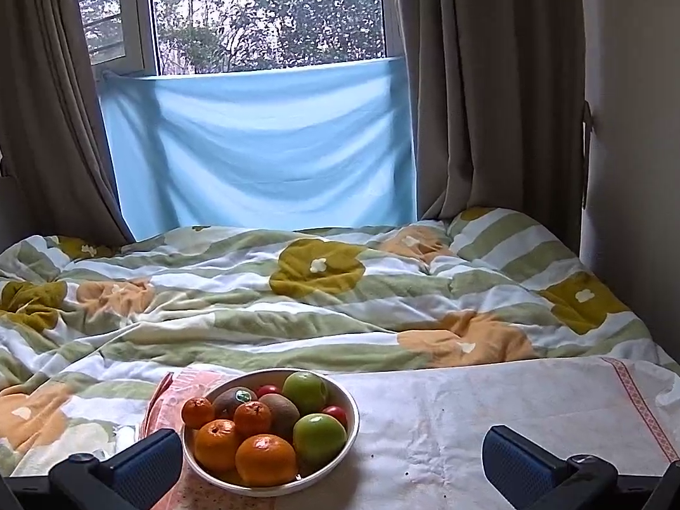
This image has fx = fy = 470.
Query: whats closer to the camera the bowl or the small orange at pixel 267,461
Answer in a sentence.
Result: Out of the bowl and the small orange at pixel 267,461, closest to the camera is the small orange.
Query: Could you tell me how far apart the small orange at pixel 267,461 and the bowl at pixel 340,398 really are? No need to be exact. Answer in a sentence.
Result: The distance from the small orange at pixel 267,461 to the bowl at pixel 340,398 is 5 inches.
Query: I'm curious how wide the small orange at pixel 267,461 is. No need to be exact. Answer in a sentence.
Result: To fit around the small orange at pixel 267,461, the fingers should spread 2 inches.
